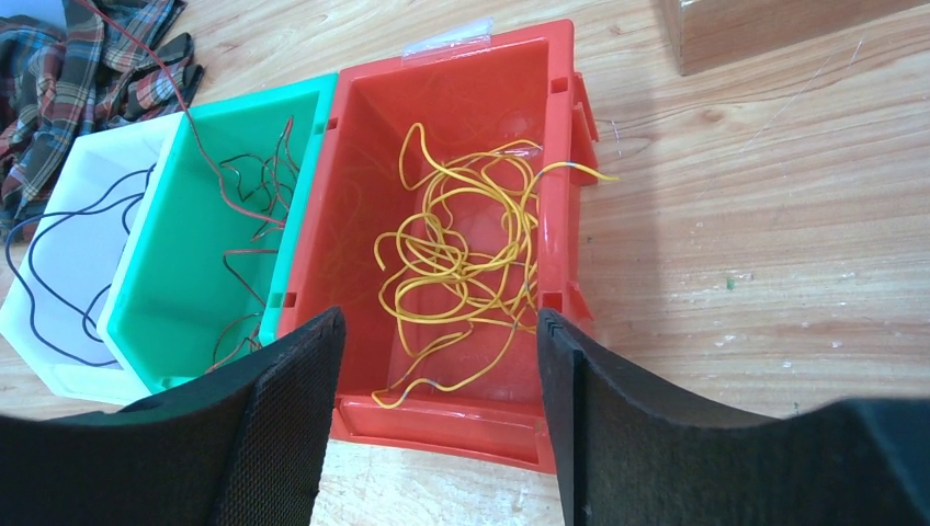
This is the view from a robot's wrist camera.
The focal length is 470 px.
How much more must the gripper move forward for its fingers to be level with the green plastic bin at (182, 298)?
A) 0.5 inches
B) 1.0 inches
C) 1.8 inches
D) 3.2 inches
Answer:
D) 3.2 inches
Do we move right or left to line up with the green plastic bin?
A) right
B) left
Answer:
B) left
